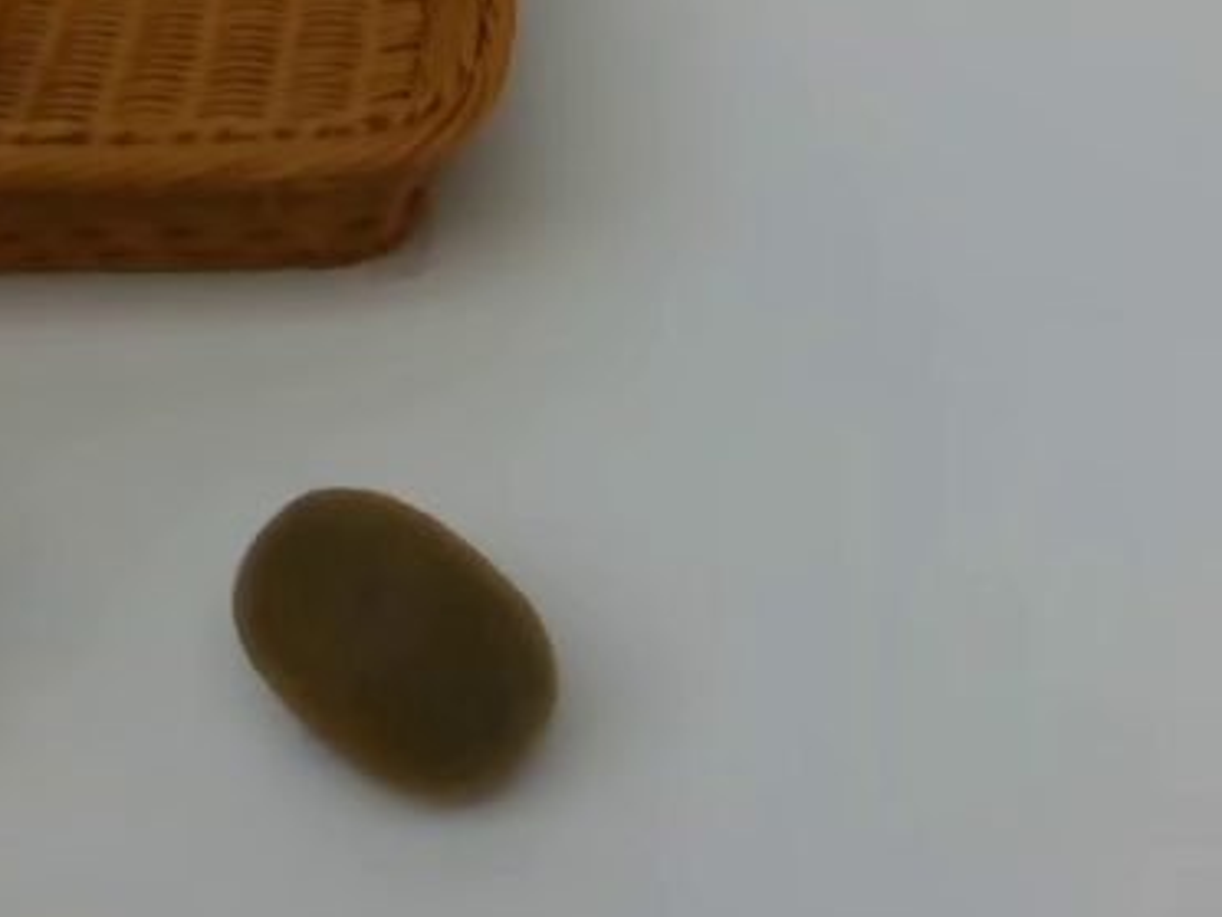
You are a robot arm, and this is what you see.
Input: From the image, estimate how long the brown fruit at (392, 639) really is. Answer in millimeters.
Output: That's around 81 millimeters.
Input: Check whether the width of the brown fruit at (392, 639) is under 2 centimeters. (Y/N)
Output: N
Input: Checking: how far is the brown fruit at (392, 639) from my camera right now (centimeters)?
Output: 42.5 centimeters, roughly.
